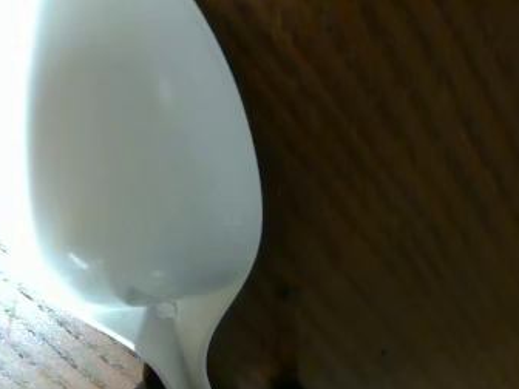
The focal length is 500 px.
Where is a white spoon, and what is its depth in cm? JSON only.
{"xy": [107, 128], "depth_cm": 6.6}
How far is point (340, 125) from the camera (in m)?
0.067
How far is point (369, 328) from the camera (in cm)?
8.6
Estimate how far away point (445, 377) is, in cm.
9.2
